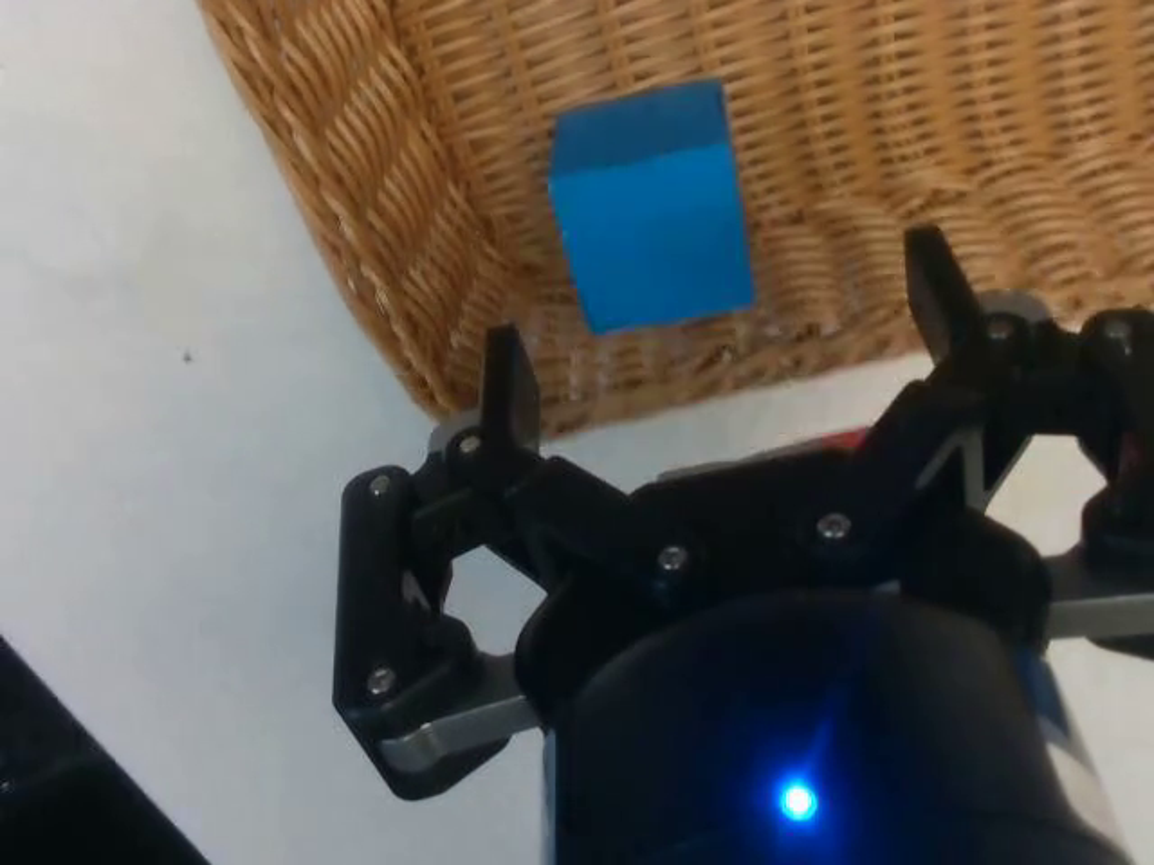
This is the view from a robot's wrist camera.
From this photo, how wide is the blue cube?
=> 4.9cm.
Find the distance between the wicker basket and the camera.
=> 33.0cm.
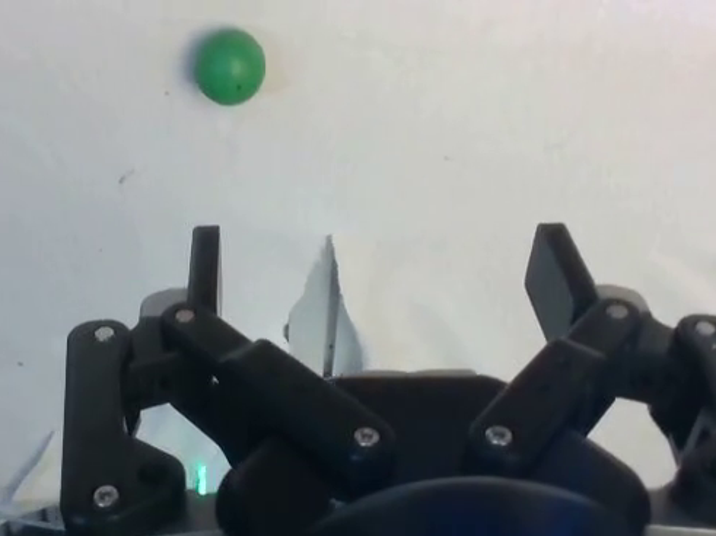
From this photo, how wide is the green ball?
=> 4.2cm.
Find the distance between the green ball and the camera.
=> 52.4cm.
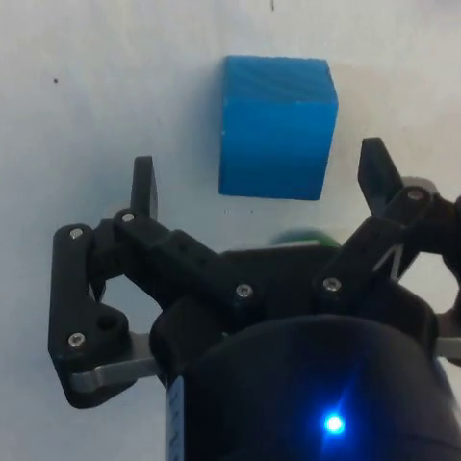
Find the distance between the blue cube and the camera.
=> 25.0cm.
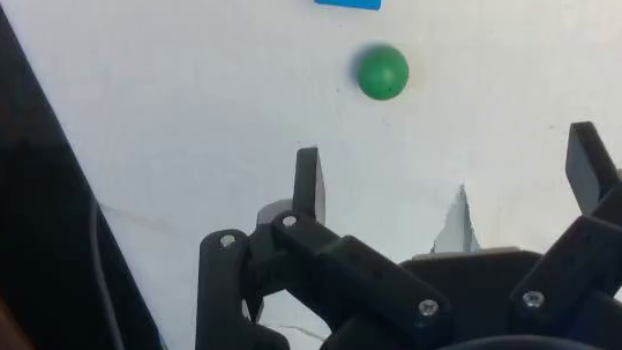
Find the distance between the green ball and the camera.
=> 56.6cm.
